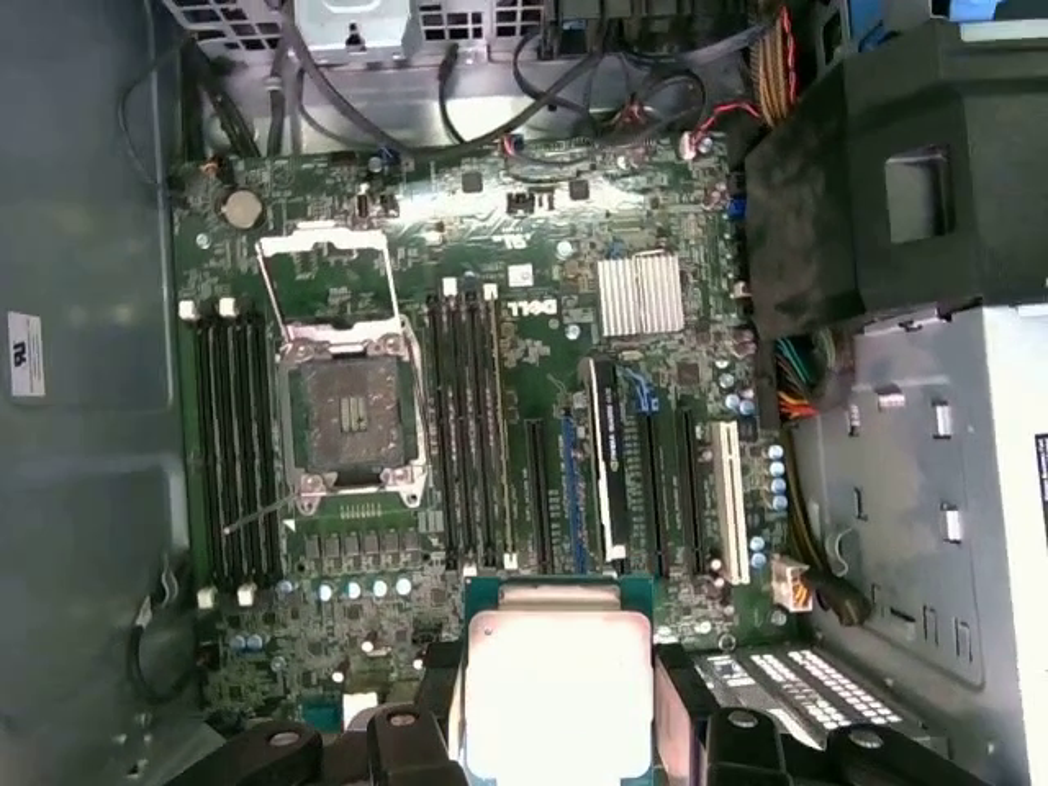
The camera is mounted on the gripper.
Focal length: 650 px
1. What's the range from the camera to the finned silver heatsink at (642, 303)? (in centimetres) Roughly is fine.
35 centimetres.
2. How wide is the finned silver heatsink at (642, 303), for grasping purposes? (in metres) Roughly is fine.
0.04 metres.
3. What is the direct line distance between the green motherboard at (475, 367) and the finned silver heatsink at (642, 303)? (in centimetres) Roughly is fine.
10 centimetres.
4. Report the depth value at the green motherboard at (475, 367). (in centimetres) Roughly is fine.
35 centimetres.
